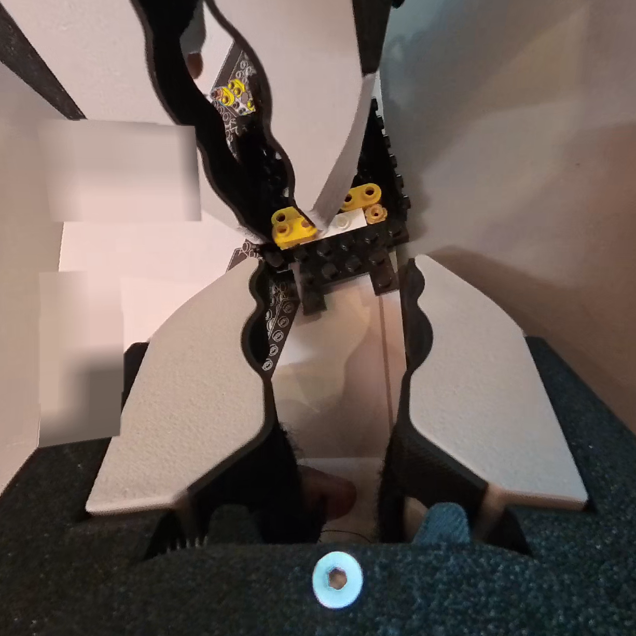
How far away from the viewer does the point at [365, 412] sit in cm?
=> approximately 13.7 centimeters
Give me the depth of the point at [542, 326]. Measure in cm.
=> approximately 13.5 centimeters
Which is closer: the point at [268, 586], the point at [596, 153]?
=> the point at [268, 586]
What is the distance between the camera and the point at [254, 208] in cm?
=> approximately 12.8 centimeters
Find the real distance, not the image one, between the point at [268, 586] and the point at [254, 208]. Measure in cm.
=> approximately 10.1 centimeters
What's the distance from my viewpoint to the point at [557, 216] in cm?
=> approximately 14.0 centimeters
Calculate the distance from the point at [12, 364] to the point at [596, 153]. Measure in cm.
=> approximately 22.8 centimeters
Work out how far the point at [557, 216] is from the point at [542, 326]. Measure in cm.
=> approximately 4.0 centimeters
